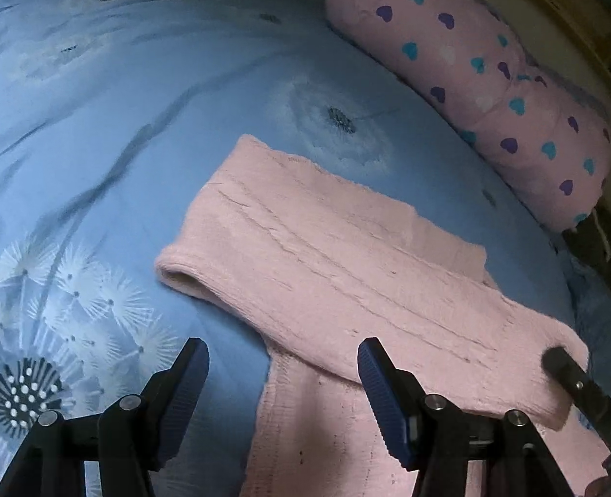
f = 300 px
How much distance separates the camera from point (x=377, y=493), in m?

0.137 m

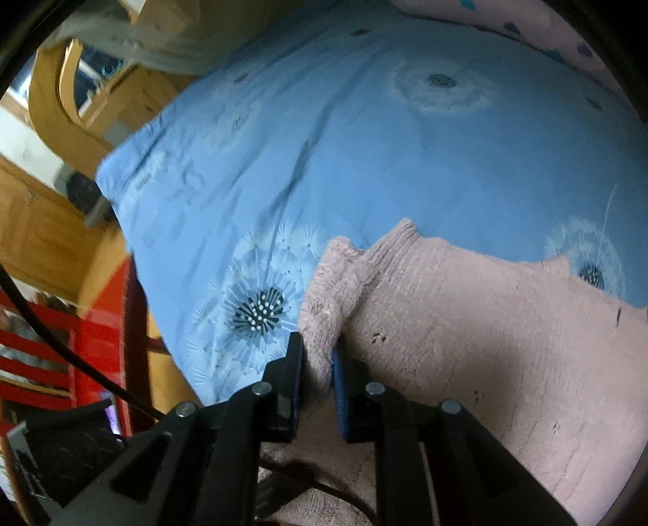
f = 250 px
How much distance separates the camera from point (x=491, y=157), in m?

0.182 m

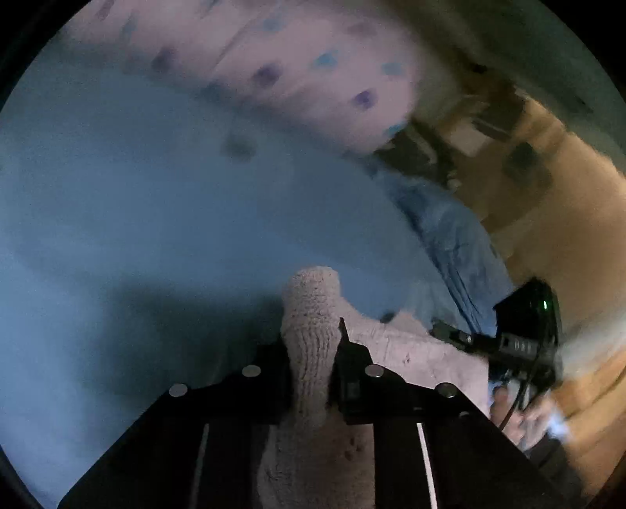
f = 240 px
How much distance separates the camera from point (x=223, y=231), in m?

0.157 m

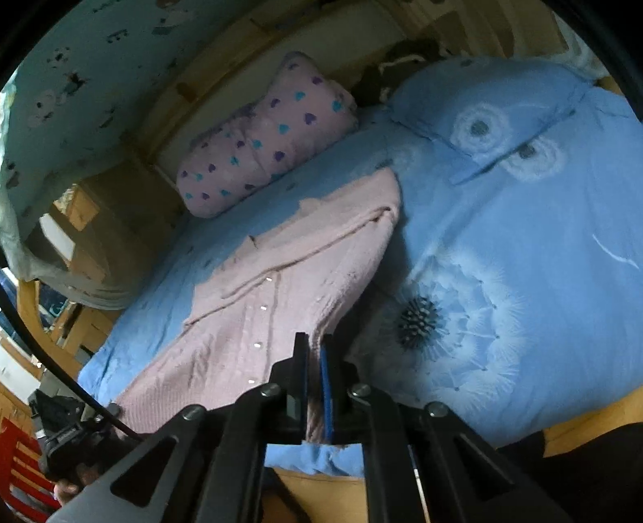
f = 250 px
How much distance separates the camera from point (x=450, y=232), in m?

0.273 m

